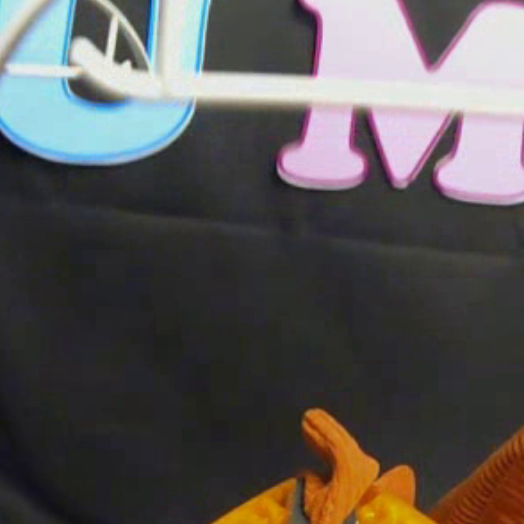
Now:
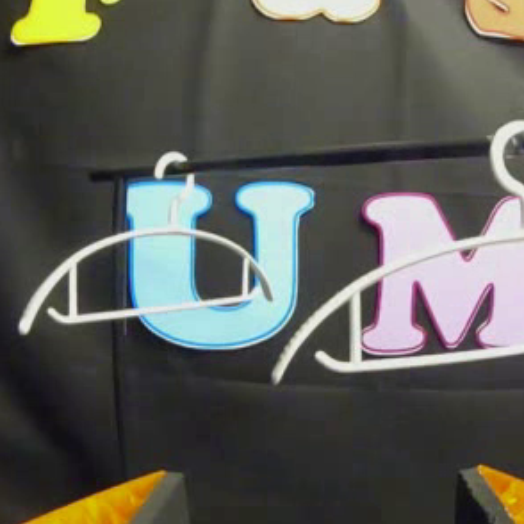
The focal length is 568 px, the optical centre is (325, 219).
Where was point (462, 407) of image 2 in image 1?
[404, 270]
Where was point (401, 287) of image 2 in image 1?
[341, 104]
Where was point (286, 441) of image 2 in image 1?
[172, 296]
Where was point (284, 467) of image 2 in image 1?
[163, 335]
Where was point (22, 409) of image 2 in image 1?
out of view
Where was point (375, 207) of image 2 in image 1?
out of view
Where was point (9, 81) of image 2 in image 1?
out of view
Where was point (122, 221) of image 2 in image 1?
out of view
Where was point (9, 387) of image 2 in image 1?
out of view
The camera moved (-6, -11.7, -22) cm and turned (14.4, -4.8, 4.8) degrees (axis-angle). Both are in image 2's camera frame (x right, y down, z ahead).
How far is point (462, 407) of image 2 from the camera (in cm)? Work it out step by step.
Same point in image 1: (404, 270)
Lens distortion: too large to triangulate
Estimated depth ≈ 87.7 cm
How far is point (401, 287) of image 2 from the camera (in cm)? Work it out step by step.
Same point in image 1: (341, 104)
Lens distortion: too large to triangulate
Estimated depth ≈ 90.3 cm
